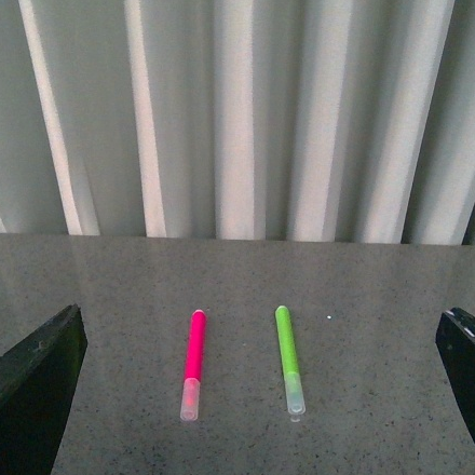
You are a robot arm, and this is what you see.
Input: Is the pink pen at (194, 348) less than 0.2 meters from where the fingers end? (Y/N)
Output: N
